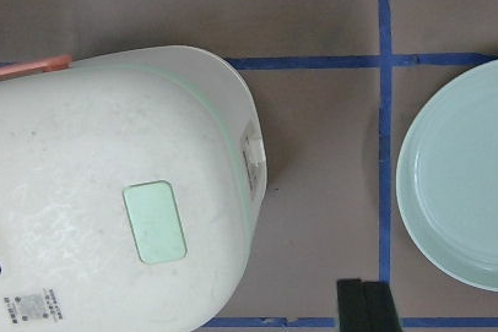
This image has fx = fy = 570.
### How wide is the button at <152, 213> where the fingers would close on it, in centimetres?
2.5 cm.

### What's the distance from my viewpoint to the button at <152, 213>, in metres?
0.297 m.

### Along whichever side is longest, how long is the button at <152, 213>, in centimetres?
4.4 cm.

